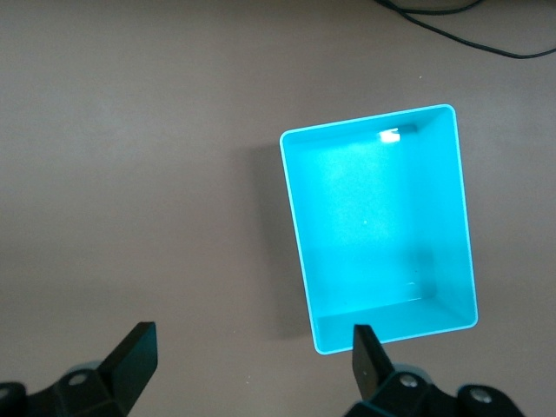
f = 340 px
Input: sideways offset the turquoise bin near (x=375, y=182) vs gripper
Options: 17.3 cm right | 17.3 cm left
Output: 17.3 cm right
Input: In the gripper's own coordinates, how far up or down is the turquoise bin from its approach axis?
Options: 6.0 cm up | 6.0 cm down
Output: 6.0 cm up
Input: By how much should the gripper move forward to bring its tips level with the turquoise bin?
Options: 40.0 cm | 25.2 cm
Output: 40.0 cm
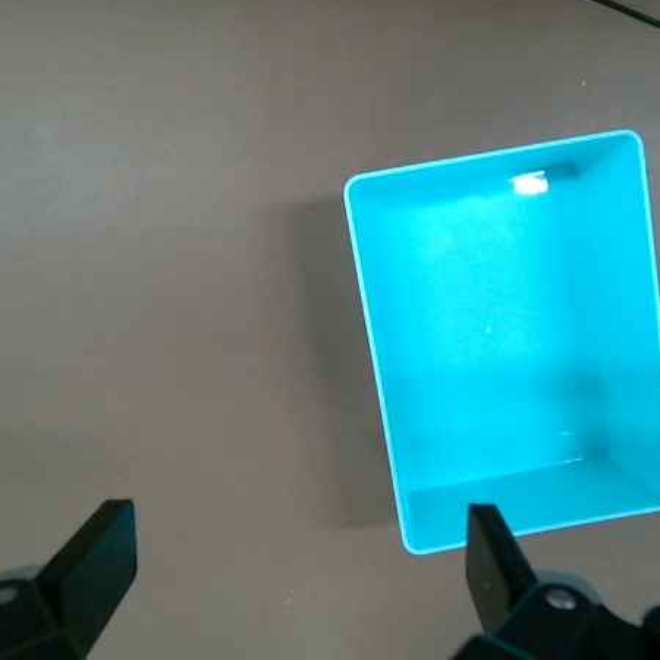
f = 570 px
Input: sideways offset the turquoise bin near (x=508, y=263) vs gripper
Options: 17.5 cm left | 17.5 cm right
Output: 17.5 cm right
Input: In the gripper's own coordinates, how far up or down is the turquoise bin from its approach axis?
Options: 6.0 cm up | 6.0 cm down
Output: 6.0 cm up
Input: By how much should the gripper move forward to bring its tips level with the turquoise bin?
Options: 63.3 cm | 24.9 cm | 39.7 cm | 101.0 cm
Output: 39.7 cm
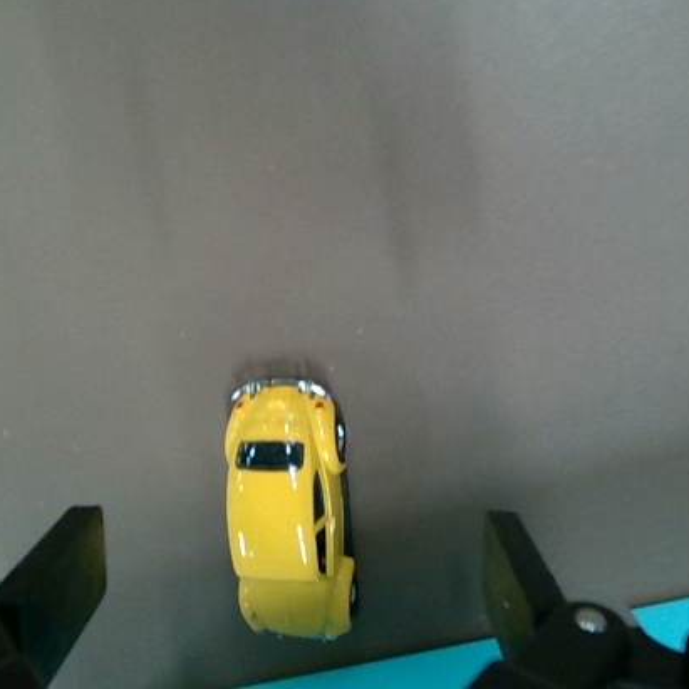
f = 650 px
Input: sideways offset the yellow beetle car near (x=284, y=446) vs gripper
Output: 1.1 cm left
Input: By how much should the gripper move forward to bring its tips level with the yellow beetle car?
Options: 25.3 cm | 8.3 cm | 17.4 cm | 12.0 cm
Output: 8.3 cm
